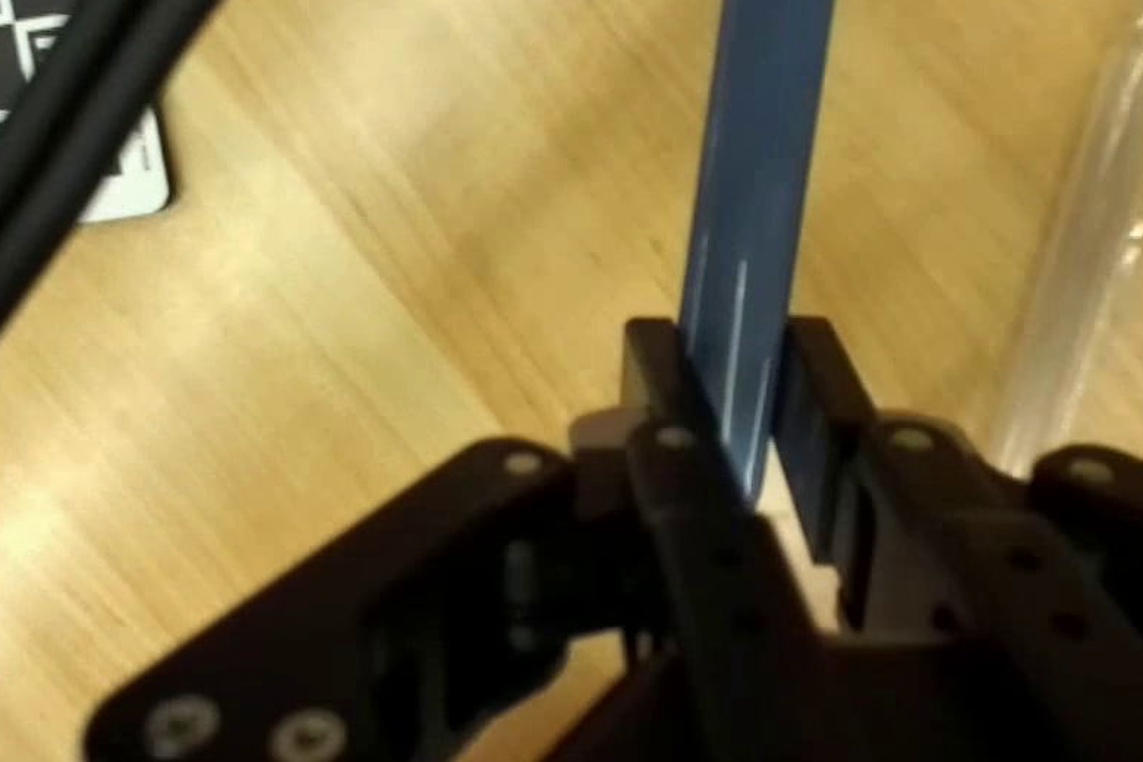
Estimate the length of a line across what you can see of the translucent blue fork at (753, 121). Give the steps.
Actual size ≈ 1.5 cm
Opposite edges: (707, 114), (815, 131)
Apparent size = √((815 - 707)² + (131 - 114)²) = 109 px
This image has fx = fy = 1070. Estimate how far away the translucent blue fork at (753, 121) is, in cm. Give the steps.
Depth = focal length × actual size / apparent size = 1070 × 1.5 / 109 = 14.7 cm
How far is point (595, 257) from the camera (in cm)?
26.8
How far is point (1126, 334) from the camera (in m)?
0.261
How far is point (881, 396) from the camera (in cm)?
26.7
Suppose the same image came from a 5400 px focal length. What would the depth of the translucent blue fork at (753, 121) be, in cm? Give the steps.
Depth = focal length × actual size / apparent size = 5400 × 1.5 / 109 = 74.3 cm
